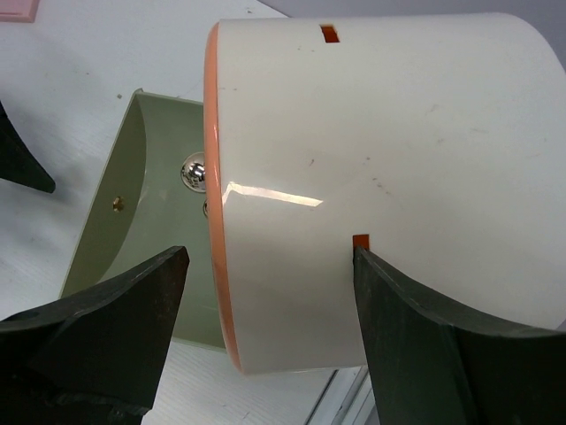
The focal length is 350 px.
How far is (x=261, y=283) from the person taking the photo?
14.2 centimetres

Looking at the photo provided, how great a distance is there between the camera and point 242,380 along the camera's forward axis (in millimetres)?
354

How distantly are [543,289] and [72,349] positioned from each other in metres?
0.175

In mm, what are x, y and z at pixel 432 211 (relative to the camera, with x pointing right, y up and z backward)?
(61, 3, -141)

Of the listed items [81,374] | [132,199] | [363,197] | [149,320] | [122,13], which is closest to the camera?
[81,374]

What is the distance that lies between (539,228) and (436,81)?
0.248ft

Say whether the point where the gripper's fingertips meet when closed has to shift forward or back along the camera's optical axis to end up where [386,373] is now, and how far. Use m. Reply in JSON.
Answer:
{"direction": "back", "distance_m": 0.047}

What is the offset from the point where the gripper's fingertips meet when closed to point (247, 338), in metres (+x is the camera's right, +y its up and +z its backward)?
(-0.010, -0.038, -0.006)

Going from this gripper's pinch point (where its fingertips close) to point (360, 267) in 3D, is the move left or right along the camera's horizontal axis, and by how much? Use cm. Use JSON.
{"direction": "right", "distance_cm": 3.6}

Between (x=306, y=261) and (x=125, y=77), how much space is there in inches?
16.36

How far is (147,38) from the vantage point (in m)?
0.453

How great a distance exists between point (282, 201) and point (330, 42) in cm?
7.9

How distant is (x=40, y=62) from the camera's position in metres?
0.443

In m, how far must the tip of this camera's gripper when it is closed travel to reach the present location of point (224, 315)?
0.032

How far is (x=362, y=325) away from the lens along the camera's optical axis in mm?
133

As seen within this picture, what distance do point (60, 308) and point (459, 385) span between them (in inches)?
3.47

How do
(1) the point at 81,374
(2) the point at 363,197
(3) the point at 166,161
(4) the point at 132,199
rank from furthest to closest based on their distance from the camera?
1. (3) the point at 166,161
2. (4) the point at 132,199
3. (2) the point at 363,197
4. (1) the point at 81,374

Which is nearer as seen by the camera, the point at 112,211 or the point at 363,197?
the point at 363,197

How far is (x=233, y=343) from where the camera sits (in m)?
0.158

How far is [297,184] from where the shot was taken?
0.138 m

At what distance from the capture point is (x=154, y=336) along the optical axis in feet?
0.377

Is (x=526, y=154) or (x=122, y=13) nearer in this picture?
(x=526, y=154)

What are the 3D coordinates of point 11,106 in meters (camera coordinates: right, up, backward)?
(-0.340, 0.139, -0.428)

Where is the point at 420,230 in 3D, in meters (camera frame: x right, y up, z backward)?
(0.056, -0.005, -0.141)

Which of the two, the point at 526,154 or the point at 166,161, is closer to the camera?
the point at 526,154

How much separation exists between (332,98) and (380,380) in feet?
0.354

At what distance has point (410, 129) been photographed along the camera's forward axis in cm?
14.3
